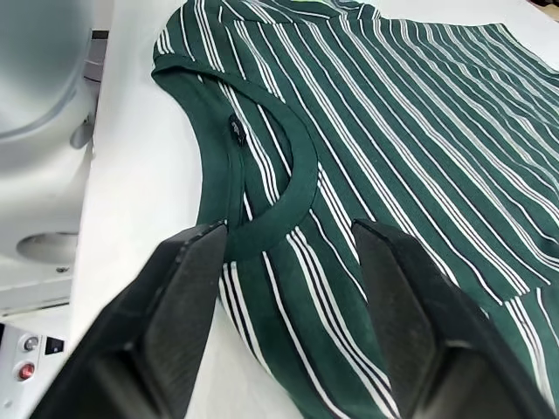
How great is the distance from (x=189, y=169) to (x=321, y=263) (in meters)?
0.098

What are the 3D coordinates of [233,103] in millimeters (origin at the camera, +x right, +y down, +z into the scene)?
(-35, -87, 195)

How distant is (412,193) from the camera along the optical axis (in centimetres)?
19.2

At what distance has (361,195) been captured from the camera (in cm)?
18.0

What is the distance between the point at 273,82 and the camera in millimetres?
220

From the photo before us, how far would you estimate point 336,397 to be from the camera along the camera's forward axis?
0.386ft

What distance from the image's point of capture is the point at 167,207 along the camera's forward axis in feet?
0.496

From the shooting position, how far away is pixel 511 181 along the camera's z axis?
22.0 cm

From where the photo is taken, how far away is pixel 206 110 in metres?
0.188

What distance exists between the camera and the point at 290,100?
214 mm

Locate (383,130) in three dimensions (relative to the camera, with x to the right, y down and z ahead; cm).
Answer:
(8.5, -7.7, 22.2)

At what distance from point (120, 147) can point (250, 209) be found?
0.092m

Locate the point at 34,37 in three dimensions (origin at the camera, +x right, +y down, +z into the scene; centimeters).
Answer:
(-10.0, -7.5, 10.4)

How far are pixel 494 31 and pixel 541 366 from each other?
0.467m

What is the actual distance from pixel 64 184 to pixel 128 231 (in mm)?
53

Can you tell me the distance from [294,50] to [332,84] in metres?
0.052

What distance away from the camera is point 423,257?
66 millimetres

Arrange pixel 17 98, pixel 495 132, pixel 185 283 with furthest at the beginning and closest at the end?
pixel 495 132, pixel 17 98, pixel 185 283

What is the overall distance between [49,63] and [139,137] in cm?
6.0

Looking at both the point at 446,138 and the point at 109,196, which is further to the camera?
the point at 446,138

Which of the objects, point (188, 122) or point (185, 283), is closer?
point (185, 283)

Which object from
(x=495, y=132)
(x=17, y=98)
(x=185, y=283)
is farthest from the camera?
(x=495, y=132)
